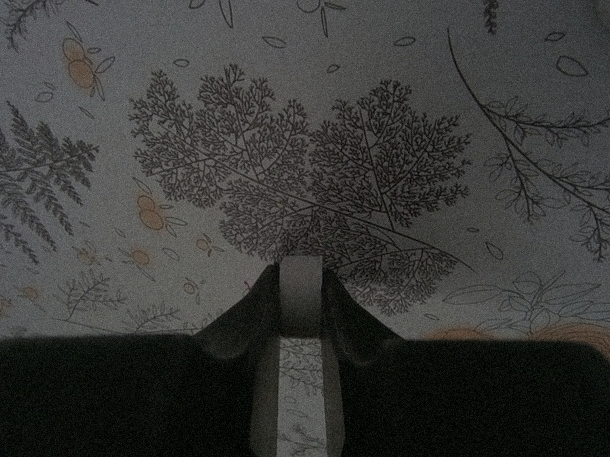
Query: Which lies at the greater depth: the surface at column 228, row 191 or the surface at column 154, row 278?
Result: The surface at column 154, row 278.
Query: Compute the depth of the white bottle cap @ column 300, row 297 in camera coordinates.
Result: 13.0cm.
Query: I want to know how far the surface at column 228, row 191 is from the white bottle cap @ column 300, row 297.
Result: 4.9cm.
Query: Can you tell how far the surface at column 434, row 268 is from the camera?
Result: 13.8cm.
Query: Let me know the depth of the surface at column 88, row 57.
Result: 13.0cm.
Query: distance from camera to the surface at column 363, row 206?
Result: 13.2cm.
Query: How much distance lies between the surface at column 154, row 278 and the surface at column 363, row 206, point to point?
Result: 10.8cm.
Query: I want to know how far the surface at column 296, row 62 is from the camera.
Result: 11.4cm.
